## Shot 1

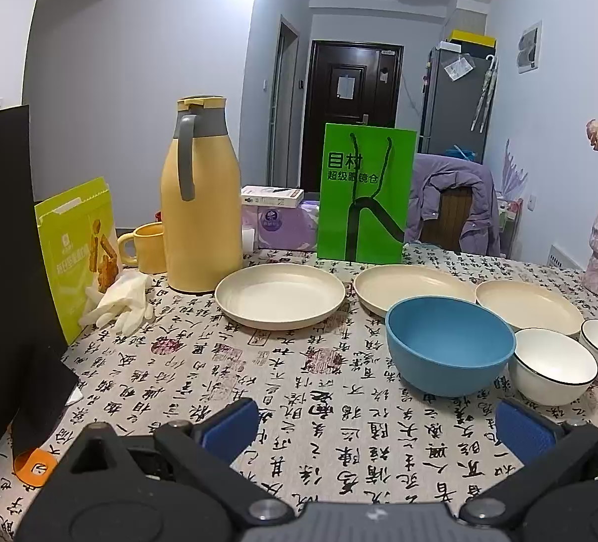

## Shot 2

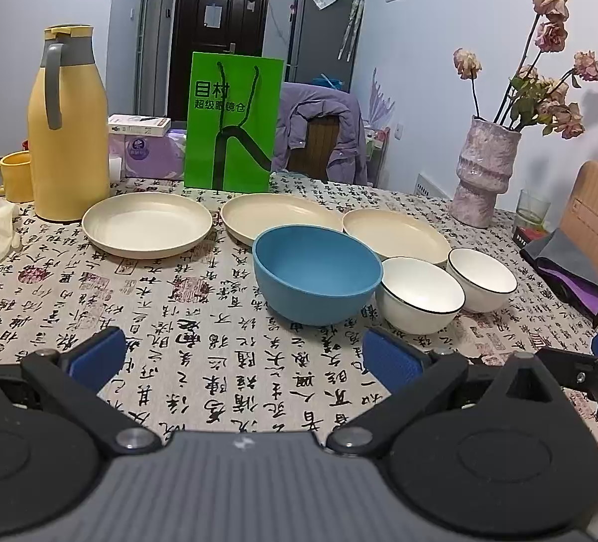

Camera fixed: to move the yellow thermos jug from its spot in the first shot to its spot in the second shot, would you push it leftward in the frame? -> yes
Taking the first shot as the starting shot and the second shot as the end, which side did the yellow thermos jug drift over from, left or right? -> right
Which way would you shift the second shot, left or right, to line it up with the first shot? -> right
